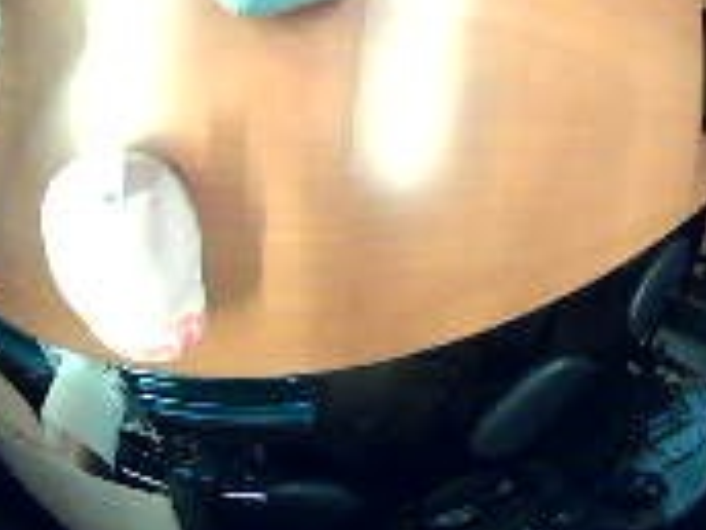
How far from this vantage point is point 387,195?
0.255 m

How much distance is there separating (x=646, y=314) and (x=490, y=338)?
731 mm

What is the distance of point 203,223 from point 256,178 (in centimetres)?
5.7

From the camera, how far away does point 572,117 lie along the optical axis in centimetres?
25.2

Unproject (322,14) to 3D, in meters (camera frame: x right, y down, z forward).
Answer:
(-0.033, -0.169, 0.172)

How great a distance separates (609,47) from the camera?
0.213 m

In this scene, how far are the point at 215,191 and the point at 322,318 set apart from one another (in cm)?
14.5

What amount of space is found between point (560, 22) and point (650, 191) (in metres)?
0.344

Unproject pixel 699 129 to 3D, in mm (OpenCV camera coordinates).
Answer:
(682, -174, 328)

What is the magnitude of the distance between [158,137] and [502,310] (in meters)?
0.381

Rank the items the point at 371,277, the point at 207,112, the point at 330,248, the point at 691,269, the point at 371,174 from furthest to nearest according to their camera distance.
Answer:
the point at 691,269, the point at 371,277, the point at 330,248, the point at 371,174, the point at 207,112

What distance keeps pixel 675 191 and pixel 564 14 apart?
0.448m

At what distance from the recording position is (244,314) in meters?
0.291

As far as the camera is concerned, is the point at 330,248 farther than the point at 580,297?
No

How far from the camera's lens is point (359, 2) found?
170 millimetres

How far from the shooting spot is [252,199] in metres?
0.238

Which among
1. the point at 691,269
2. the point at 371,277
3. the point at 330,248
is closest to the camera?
the point at 330,248

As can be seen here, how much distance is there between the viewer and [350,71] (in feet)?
0.650

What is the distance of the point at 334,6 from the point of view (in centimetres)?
17.0

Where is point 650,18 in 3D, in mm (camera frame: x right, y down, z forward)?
(419, -297, 197)

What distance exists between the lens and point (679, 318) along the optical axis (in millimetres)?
1380

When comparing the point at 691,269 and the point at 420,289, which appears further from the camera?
the point at 691,269

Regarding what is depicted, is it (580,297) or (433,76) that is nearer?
(433,76)
